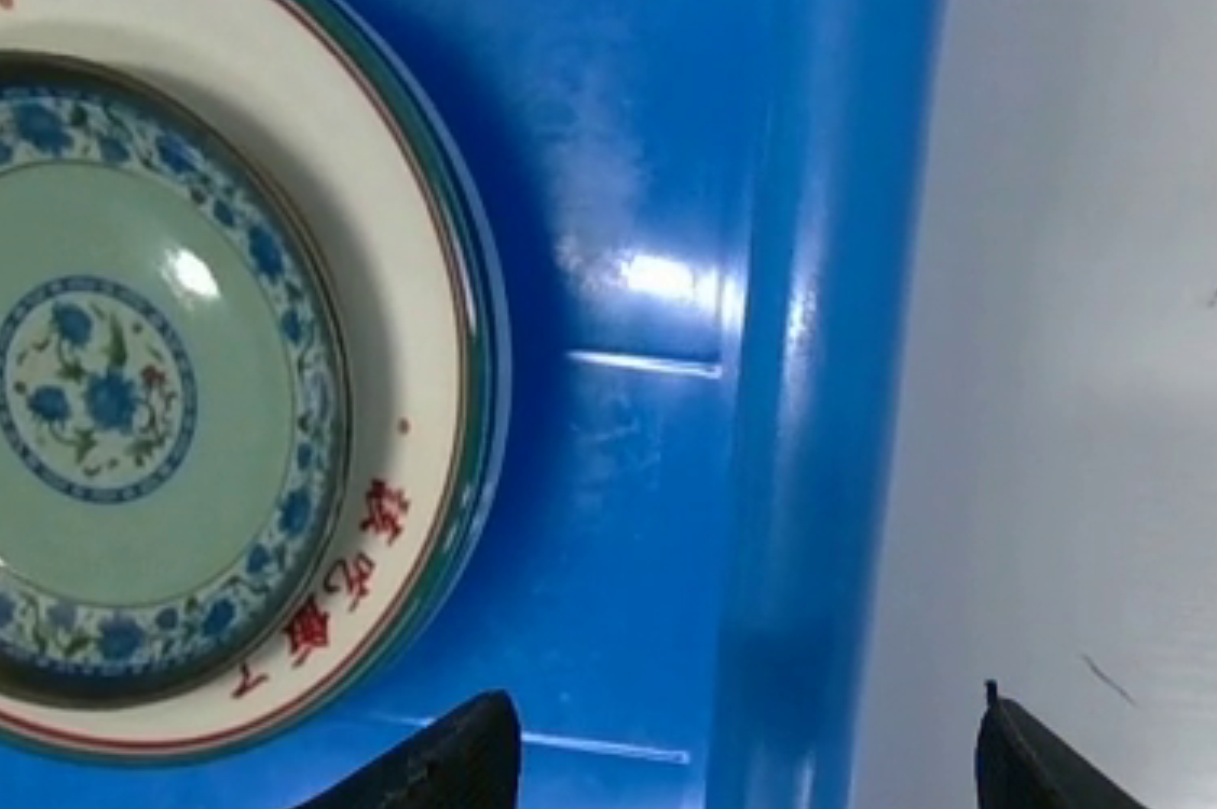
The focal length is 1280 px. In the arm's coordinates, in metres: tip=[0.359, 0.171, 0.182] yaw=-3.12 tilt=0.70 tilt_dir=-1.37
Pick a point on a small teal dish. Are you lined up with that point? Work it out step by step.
Small teal dish: pixel (85, 380)
Going straight down, the gripper lands at: (874, 519)
Error right in the picture ~ -0.185 m
Error up in the picture ~ 0.034 m
Picture right, in the arm's axes = (cos(yaw), sin(yaw)) = (cos(-3.12), sin(-3.12)) = (-1.000, -0.022)
Picture up, in the arm's axes = (-sin(yaw), cos(yaw)) = (0.022, -1.000)
Move = error right * picture right + error up * picture up = -0.185 * (-1.000, -0.022) + 0.034 * (0.022, -1.000) = (0.186, -0.030) m
New position = tip + move = (0.359, 0.171) + (0.186, -0.030) = (0.545, 0.141) m
Distance to move = sqrt(0.186**2 + (-0.030)**2) = 0.188 m
Lined up (within 0.02 m)? 0.188 >= 0.02, so no
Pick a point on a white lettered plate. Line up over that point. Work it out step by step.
White lettered plate: pixel (390, 558)
Going straight down, the gripper lands at: (874, 519)
Error right in the picture ~ -0.108 m
Error up in the picture ~ -0.006 m
Picture right, in the arm's axes = (cos(yaw), sin(yaw)) = (cos(-3.12), sin(-3.12)) = (-1.000, -0.022)
Picture up, in the arm's axes = (-sin(yaw), cos(yaw)) = (0.022, -1.000)
Move = error right * picture right + error up * picture up = -0.108 * (-1.000, -0.022) + (-0.006) * (0.022, -1.000) = (0.108, 0.008) m
New position = tip + move = (0.359, 0.171) + (0.108, 0.008) = (0.467, 0.179) m
Distance to move = sqrt(0.108**2 + 0.008**2) = 0.108 m
Already lined up (within 0.02 m)? 0.108 >= 0.02, so no
